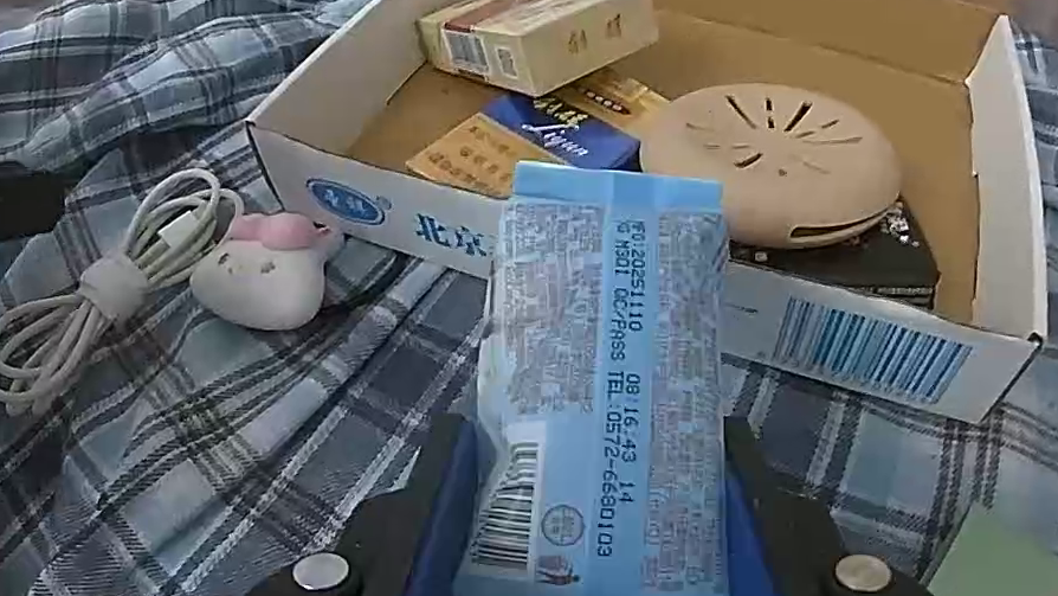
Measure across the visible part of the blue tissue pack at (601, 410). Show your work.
Actual size ~ 3.7 cm
Opposite edges: (477, 405), (719, 415)
Size in the image = sqrt((719 - 477)**2 + (415 - 405)**2) = 242 px
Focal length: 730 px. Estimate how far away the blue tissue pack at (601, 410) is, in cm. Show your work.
Distance from the camera = focal length * actual size / size in the image = 730 * 3.7 / 242 = 11.2 cm
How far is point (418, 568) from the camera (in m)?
0.078
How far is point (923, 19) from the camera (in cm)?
28.0
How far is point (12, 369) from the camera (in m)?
0.172
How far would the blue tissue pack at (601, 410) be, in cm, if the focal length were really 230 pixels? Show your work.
Distance from the camera = focal length * actual size / size in the image = 230 * 3.7 / 242 = 3.5 cm
